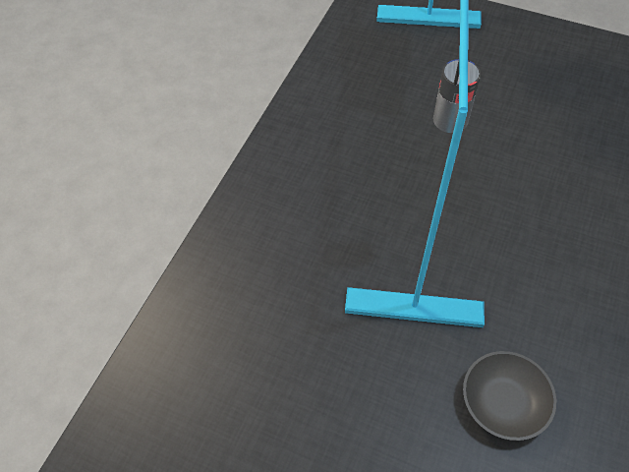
The camera's distance to pixel (544, 376) comes out to 0.72 m.
Pixel (357, 76) is at a depth of 1.00 m.
The camera sees the bowl at pixel (509, 395) at a depth of 0.73 m.
As the crow flies, the bowl at pixel (509, 395) to the battery at pixel (451, 95) is 0.34 m.
